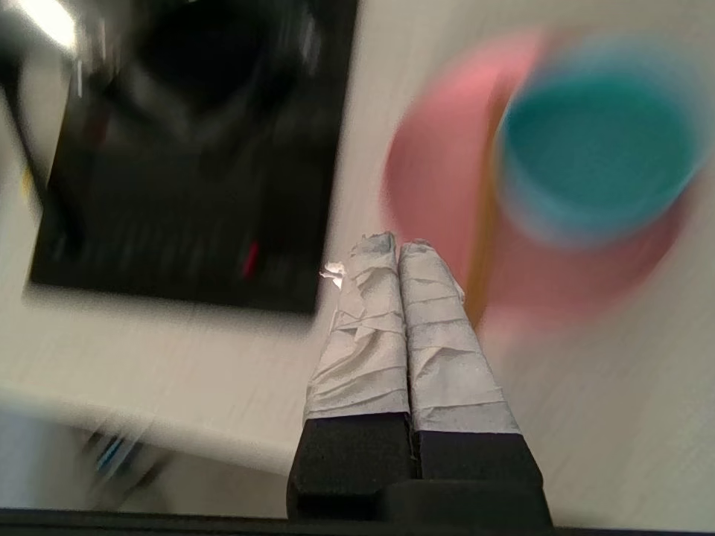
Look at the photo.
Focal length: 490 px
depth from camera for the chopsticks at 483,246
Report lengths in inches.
13.1 in

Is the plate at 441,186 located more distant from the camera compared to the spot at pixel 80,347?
no

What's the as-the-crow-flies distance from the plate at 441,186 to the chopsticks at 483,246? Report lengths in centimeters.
6.0 cm

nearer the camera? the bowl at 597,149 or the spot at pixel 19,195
the bowl at 597,149

